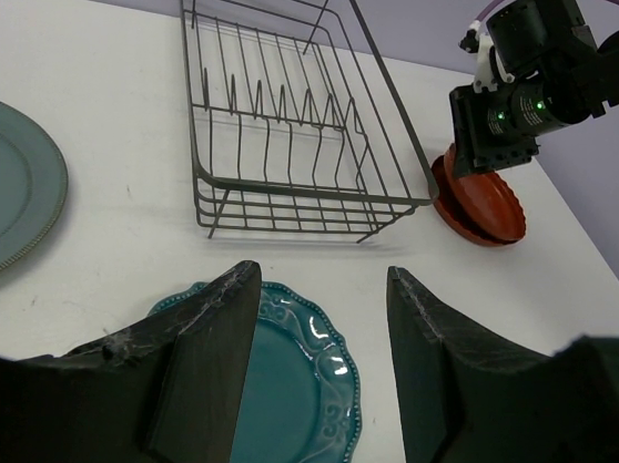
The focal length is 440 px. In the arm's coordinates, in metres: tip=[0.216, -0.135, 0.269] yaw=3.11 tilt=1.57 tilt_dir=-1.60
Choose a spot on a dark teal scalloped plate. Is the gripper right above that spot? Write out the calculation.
Dark teal scalloped plate: at (297, 432)
Going straight down, the gripper lands at: (184, 441)
Offset right in the picture ≈ 0.090 m
Offset up in the picture ≈ 0.016 m
Picture right, in the arm's axes = (cos(yaw), sin(yaw)) = (cos(3.11), sin(3.11)) = (-1.000, 0.032)
Picture up, in the arm's axes = (-sin(yaw), cos(yaw)) = (-0.032, -1.000)
Move = offset right · picture right + offset up · picture up = 0.090 · (-1.000, 0.032) + 0.016 · (-0.032, -1.000) = (-0.091, -0.013) m
New position = tip + move = (0.216, -0.135) + (-0.091, -0.013) = (0.125, -0.148) m
Length of the move = √((-0.091)² + (-0.013)²) = 0.092 m
Lined up (within 0.02 m)? 0.092 ≥ 0.02, so no
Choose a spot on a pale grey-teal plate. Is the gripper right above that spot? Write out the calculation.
Pale grey-teal plate: at (23, 163)
Going straight down, the gripper lands at: (184, 441)
Offset right in the picture ≈ -0.193 m
Offset up in the picture ≈ 0.205 m
Picture right, in the arm's axes = (cos(yaw), sin(yaw)) = (cos(3.11), sin(3.11)) = (-1.000, 0.032)
Picture up, in the arm's axes = (-sin(yaw), cos(yaw)) = (-0.032, -1.000)
Move = offset right · picture right + offset up · picture up = -0.193 · (-1.000, 0.032) + 0.205 · (-0.032, -1.000) = (0.186, -0.211) m
New position = tip + move = (0.216, -0.135) + (0.186, -0.211) = (0.402, -0.346) m
Length of the move = √(0.186² + (-0.211)²) = 0.281 m
Lined up (within 0.02 m)? 0.281 ≥ 0.02, so no
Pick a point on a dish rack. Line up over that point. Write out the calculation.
Dish rack: at (305, 144)
Going straight down, the gripper lands at: (184, 441)
Offset right in the picture ≈ 0.070 m
Offset up in the picture ≈ 0.367 m
Picture right, in the arm's axes = (cos(yaw), sin(yaw)) = (cos(3.11), sin(3.11)) = (-1.000, 0.032)
Picture up, in the arm's axes = (-sin(yaw), cos(yaw)) = (-0.032, -1.000)
Move = offset right · picture right + offset up · picture up = 0.070 · (-1.000, 0.032) + 0.367 · (-0.032, -1.000) = (-0.082, -0.365) m
New position = tip + move = (0.216, -0.135) + (-0.082, -0.365) = (0.134, -0.500) m
Length of the move = √((-0.082)² + (-0.365)²) = 0.374 m
Lined up before moving (within 0.02 m)? 0.374 ≥ 0.02, so no
